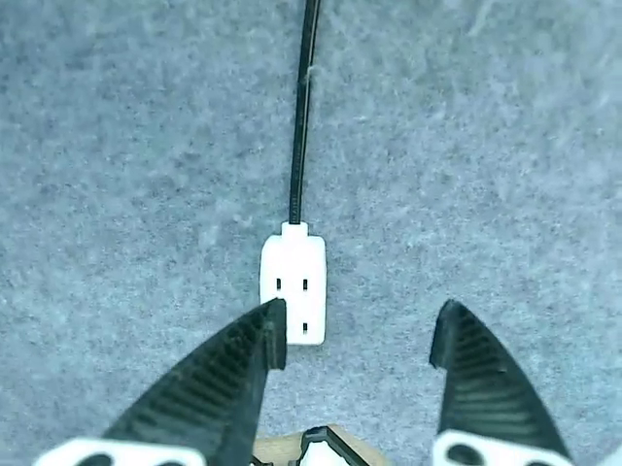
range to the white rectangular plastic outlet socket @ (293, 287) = 0.200 meters
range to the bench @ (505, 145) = 0.184 meters
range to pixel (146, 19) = 0.178 meters
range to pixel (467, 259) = 0.205 meters
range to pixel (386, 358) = 0.232 meters
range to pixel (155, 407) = 0.087 meters
